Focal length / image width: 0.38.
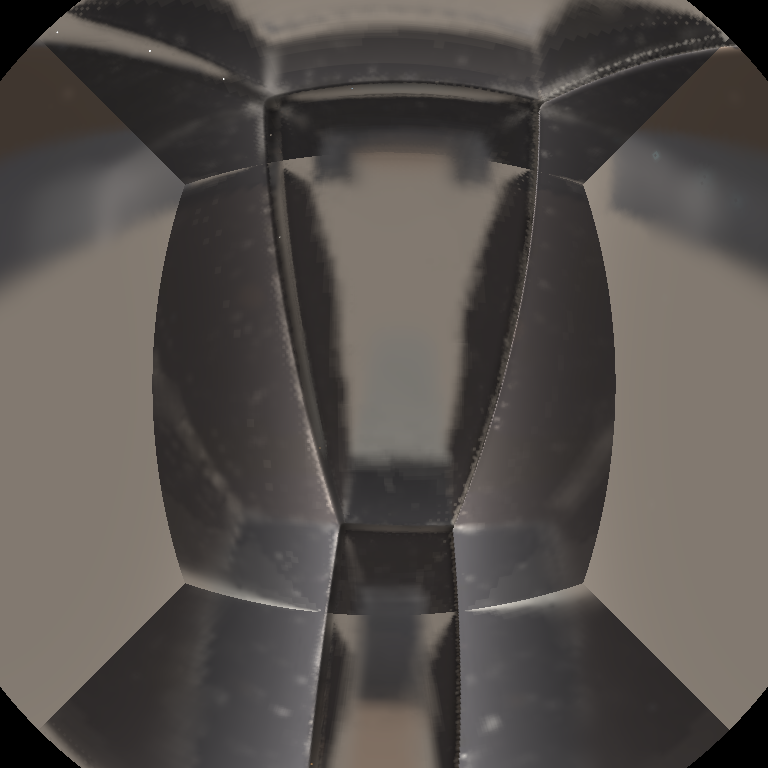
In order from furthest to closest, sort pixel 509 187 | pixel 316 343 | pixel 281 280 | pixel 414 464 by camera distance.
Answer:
pixel 414 464 > pixel 316 343 > pixel 281 280 > pixel 509 187

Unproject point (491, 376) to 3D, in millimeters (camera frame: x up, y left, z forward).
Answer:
(4, -51, 132)

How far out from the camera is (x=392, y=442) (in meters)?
0.163

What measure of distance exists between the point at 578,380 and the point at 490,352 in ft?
0.196

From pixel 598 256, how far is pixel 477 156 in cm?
5.7

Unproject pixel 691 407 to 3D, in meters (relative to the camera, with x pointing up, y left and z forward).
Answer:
(-0.004, -0.050, 0.029)

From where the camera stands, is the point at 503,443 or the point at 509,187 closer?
the point at 509,187

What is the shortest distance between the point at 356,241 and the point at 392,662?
0.246m

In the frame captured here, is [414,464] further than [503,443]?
Yes

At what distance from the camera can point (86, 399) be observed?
0.094ft

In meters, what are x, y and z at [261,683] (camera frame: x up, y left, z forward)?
(-0.112, 0.046, 0.062)

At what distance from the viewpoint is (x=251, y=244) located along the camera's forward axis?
0.080 meters

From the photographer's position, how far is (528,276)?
9.6 centimetres

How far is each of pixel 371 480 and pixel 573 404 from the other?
144 mm

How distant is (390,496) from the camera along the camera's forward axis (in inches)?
7.80

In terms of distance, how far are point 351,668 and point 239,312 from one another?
8.79 inches

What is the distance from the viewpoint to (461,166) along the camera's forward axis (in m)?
0.080

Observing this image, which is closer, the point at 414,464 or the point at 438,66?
the point at 438,66

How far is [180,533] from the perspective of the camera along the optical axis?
1.90 inches

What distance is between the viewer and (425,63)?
46 mm

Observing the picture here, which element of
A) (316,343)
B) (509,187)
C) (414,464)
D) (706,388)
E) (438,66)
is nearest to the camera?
(706,388)

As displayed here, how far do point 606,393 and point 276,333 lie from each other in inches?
4.25

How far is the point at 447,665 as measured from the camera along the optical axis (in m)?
0.133
